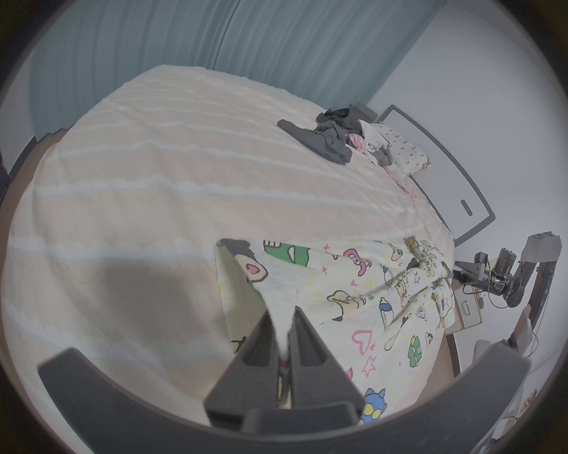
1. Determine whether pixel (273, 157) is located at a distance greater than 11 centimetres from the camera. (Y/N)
Y
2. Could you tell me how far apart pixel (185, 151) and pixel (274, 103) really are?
46.3 centimetres
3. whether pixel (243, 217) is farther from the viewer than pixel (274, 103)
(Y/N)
N
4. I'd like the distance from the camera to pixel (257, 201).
18.1 centimetres
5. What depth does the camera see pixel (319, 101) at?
127.9 centimetres
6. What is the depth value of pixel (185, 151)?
17.5 centimetres
